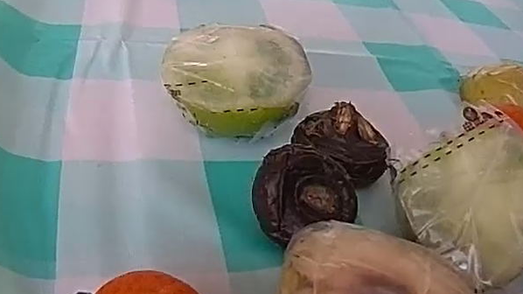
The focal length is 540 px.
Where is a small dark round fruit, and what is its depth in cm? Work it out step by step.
Position in the image: (296, 189)
Edges: (252, 207), (347, 172)
Apparent span = √((347 - 252)² + (207 - 172)²) = 101 px
Real span ≈ 3.5 cm
Depth = focal length × real span / apparent span = 540 × 3.5 / 101 = 18.7 cm
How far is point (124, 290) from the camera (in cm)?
12.6
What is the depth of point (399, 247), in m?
0.16
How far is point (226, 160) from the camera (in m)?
0.21
